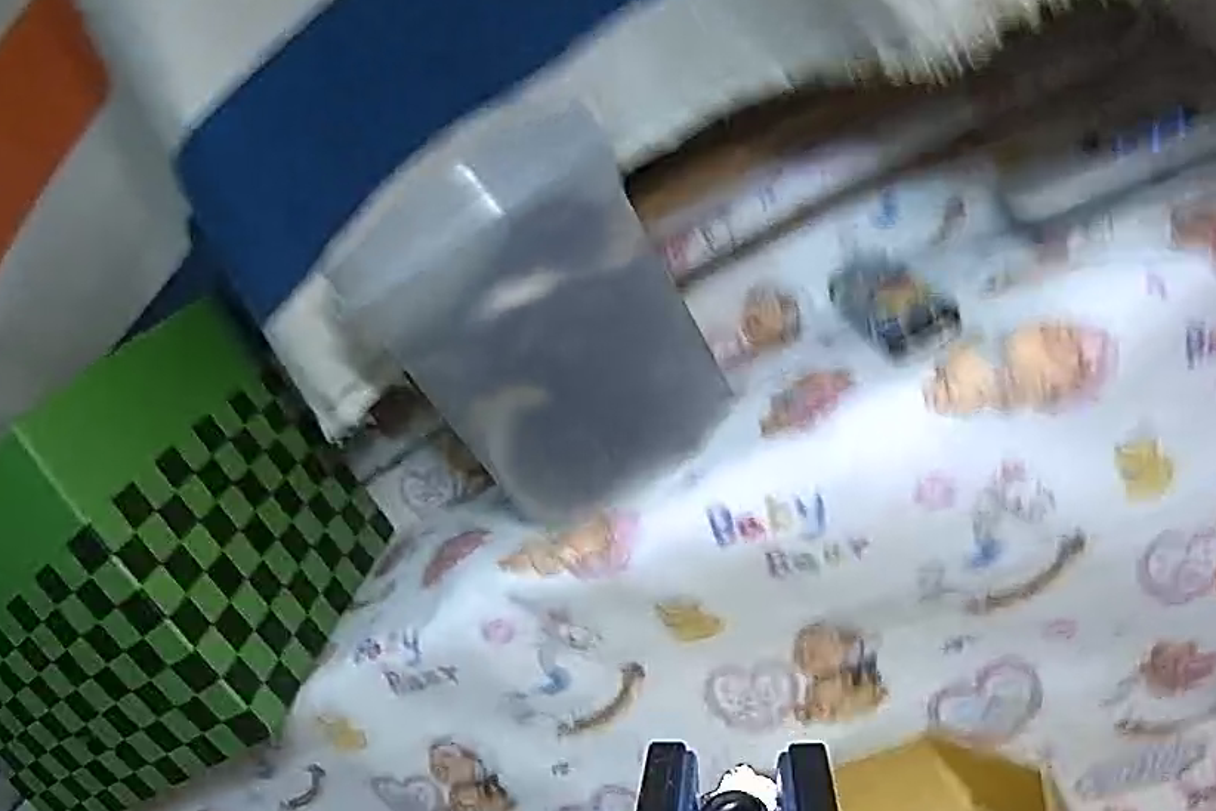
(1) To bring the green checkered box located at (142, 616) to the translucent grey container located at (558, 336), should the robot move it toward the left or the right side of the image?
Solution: Right
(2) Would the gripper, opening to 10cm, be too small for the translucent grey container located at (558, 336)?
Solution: No
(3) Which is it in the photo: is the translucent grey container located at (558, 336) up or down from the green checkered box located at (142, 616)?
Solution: Up
